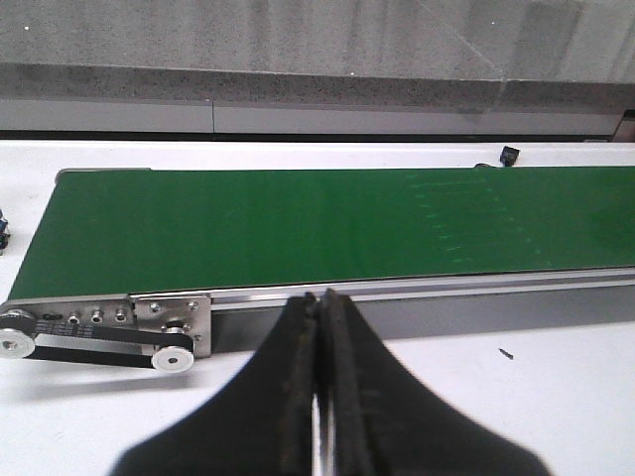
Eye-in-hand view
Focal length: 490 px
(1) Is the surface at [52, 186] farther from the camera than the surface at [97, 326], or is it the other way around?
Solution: surface at [52, 186]
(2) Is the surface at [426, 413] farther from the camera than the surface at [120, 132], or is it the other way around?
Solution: surface at [120, 132]
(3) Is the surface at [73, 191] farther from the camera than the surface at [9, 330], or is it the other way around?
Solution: surface at [73, 191]
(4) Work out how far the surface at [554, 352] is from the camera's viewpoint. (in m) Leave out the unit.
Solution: 0.415
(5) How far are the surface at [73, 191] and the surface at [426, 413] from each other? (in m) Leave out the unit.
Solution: 0.412
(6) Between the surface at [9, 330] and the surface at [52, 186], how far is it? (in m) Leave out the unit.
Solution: 0.268
